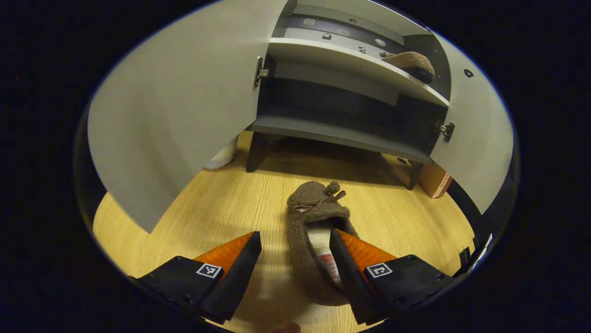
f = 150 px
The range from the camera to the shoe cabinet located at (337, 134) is 25.7 centimetres.
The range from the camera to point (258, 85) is 20.3 centimetres.
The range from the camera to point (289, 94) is 45.1 centimetres.
